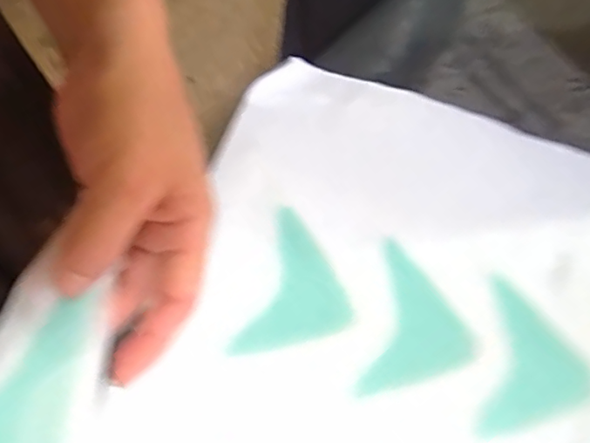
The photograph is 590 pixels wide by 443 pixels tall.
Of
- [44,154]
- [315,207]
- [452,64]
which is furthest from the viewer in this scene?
[44,154]

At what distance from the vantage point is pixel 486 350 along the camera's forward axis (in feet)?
1.233

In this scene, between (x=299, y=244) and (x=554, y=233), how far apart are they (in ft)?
0.615

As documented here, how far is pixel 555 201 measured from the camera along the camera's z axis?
1.413 ft

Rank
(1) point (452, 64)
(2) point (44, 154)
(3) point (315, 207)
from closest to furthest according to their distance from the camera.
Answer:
(3) point (315, 207) < (1) point (452, 64) < (2) point (44, 154)

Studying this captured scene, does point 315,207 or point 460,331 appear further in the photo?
point 315,207

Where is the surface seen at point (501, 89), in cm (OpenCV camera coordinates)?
(17.6, -11.2, 48.6)

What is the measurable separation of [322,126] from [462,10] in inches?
7.69

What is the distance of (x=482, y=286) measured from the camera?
1.319ft

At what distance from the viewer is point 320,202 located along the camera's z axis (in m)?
0.422

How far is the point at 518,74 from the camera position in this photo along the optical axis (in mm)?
498

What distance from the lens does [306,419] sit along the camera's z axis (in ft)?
1.158

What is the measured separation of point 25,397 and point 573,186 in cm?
40.0

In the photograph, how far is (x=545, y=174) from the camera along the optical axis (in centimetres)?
44.2

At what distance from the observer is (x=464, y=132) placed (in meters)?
0.445

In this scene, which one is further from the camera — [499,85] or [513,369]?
[499,85]

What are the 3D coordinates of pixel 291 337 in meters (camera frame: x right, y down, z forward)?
(-0.002, 0.077, 0.377)

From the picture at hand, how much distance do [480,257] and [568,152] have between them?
12.2cm

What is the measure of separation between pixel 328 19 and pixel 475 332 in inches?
18.04

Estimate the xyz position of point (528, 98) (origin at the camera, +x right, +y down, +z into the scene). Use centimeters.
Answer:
(19.7, -10.4, 48.4)

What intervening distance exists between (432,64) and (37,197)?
16.53 inches

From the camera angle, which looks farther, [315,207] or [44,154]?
[44,154]

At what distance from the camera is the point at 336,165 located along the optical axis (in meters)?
0.435
